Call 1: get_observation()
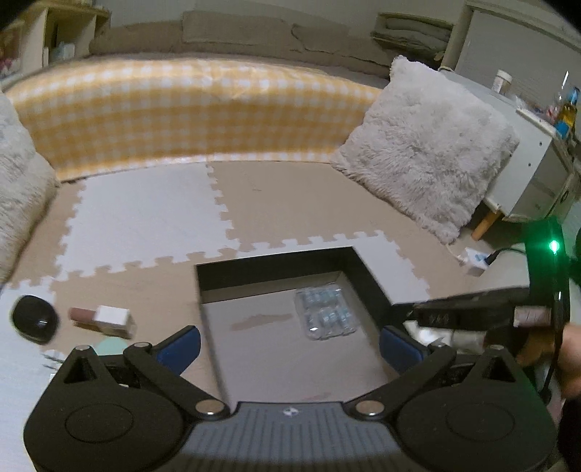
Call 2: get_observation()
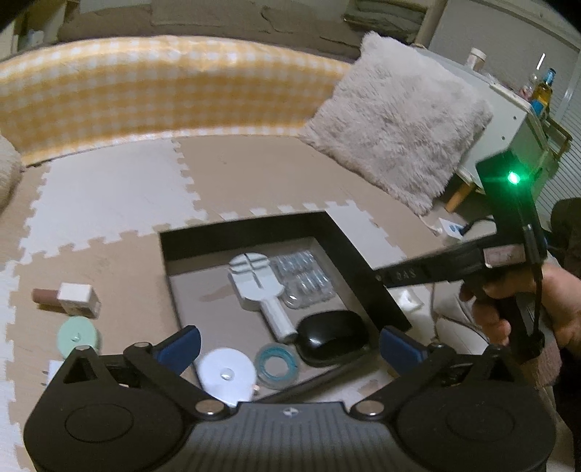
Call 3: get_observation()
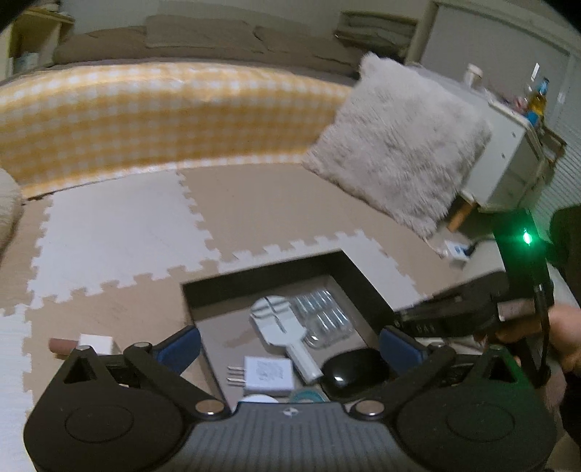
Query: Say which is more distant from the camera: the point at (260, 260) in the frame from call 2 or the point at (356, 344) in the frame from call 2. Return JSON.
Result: {"value": "point at (260, 260) in the frame from call 2"}
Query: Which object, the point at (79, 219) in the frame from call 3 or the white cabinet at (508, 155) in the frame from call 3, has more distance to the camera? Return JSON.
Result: {"value": "white cabinet at (508, 155) in the frame from call 3"}
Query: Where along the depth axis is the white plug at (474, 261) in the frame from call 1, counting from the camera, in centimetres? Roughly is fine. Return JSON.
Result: {"value_cm": 48}
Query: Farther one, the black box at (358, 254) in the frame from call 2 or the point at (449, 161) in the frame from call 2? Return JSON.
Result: {"value": "point at (449, 161) in the frame from call 2"}
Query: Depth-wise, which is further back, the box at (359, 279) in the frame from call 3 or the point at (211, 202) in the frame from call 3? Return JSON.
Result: {"value": "point at (211, 202) in the frame from call 3"}
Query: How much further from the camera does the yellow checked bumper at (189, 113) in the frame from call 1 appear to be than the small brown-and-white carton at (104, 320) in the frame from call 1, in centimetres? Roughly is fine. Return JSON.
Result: {"value_cm": 21}
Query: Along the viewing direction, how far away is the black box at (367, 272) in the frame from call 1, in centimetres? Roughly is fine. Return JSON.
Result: {"value_cm": 32}
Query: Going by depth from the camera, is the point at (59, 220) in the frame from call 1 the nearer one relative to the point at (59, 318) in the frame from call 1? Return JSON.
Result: {"value": false}
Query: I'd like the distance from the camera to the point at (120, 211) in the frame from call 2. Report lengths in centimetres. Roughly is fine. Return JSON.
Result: {"value_cm": 33}
